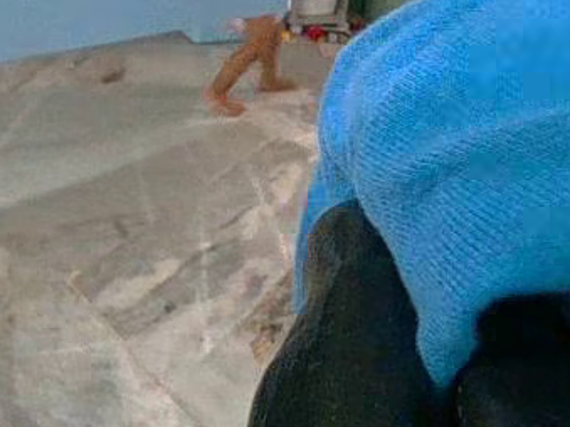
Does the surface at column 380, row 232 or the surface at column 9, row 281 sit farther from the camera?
My answer is the surface at column 9, row 281.
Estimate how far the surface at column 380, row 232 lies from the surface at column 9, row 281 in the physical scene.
Approximately 123.9cm.
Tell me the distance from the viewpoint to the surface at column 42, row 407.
Approximately 100.7cm.
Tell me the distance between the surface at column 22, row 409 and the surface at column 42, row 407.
Close to 2.6cm.
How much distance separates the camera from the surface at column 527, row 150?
Roughly 6.0cm from the viewpoint.
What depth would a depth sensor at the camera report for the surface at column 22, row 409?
Its depth is about 100.2cm.
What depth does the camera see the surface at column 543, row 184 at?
5.9cm or so.
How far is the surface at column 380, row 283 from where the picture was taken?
I'd estimate 6.8cm.
